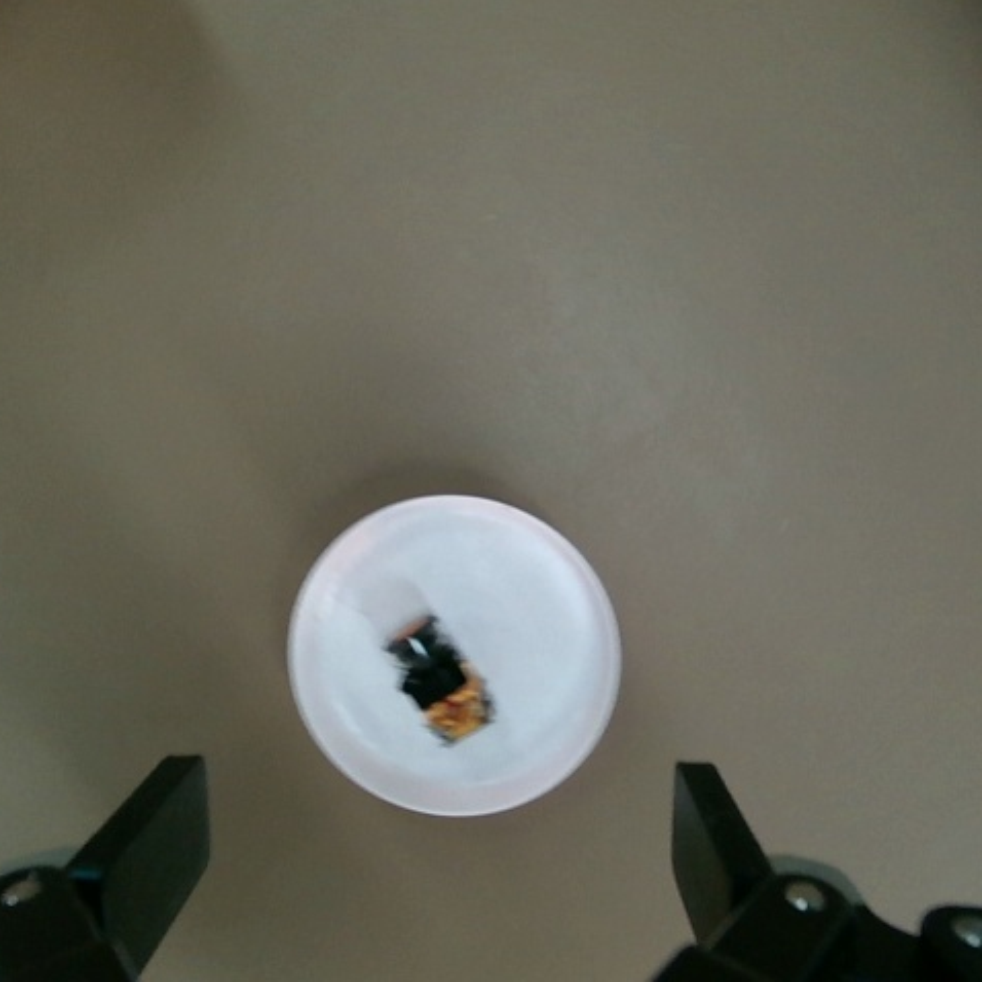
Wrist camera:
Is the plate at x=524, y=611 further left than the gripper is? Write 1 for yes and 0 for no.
0
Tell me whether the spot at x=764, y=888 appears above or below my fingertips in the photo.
below
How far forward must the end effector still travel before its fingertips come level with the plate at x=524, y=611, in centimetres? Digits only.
28.2
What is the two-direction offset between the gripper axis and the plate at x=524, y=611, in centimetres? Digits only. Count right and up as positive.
2.7, -4.0
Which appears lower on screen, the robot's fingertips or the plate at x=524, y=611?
the robot's fingertips
